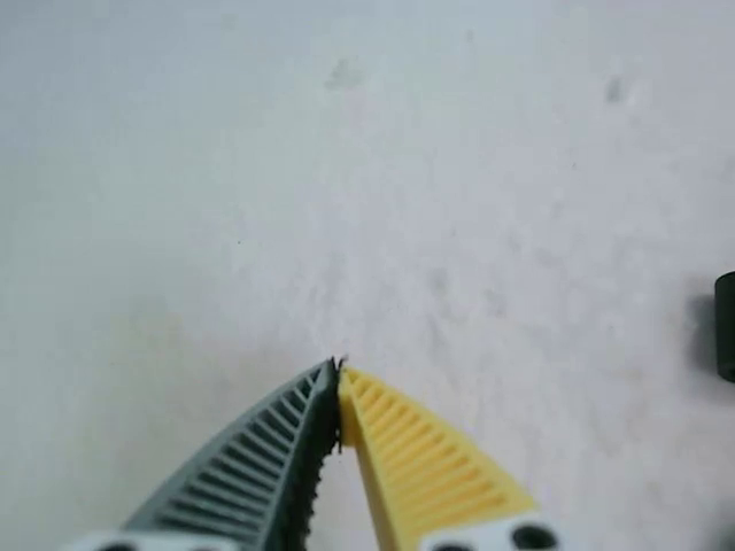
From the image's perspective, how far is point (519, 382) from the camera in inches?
7.03

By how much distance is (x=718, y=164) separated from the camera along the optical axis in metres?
0.217

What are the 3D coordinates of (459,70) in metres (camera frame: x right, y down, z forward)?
(0.047, -0.108, 0.270)

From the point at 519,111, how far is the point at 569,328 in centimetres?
11.5

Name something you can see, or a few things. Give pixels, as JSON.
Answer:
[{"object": "sleeve", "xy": [724, 328]}]

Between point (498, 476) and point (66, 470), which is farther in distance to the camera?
point (66, 470)

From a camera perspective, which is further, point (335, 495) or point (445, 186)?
point (445, 186)

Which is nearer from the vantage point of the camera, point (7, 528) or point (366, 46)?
point (7, 528)

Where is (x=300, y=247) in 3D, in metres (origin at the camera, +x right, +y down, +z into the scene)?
(-0.029, -0.013, 0.219)

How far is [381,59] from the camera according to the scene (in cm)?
28.3

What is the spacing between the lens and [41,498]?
177 millimetres

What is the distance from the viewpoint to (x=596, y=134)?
0.766ft

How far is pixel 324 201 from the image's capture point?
9.09 inches

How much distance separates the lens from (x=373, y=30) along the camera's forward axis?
11.78 inches

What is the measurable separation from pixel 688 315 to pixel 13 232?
11.40 inches

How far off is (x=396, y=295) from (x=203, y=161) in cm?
12.5

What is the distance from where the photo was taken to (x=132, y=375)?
0.197m

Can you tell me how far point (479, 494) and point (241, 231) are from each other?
6.64 inches
